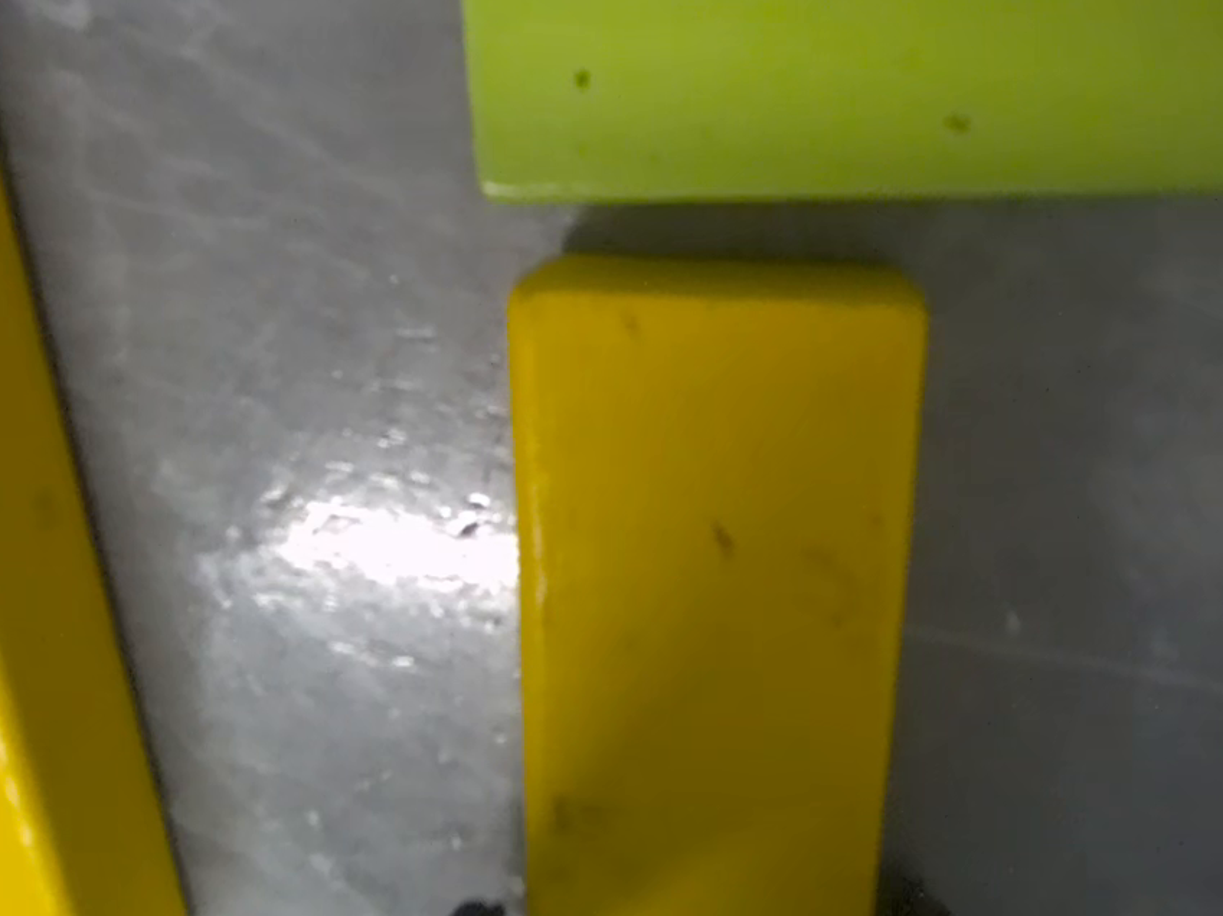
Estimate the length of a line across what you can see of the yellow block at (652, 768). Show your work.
True size ≈ 2.9 cm
Edges: (525, 764), (886, 776)
Size in the image = sqrt((886 - 525)^2 + (776 - 764)^2) = 361 px
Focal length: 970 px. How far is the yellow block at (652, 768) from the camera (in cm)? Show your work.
Depth = focal length * true size / size in the image = 970 * 2.9 / 361 = 7.8 cm
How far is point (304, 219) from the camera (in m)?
0.083
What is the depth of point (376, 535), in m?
0.092
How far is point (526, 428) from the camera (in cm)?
7.1
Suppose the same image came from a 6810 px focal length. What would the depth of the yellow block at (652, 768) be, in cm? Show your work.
Depth = focal length * true size / size in the image = 6810 * 2.9 / 361 = 54.7 cm
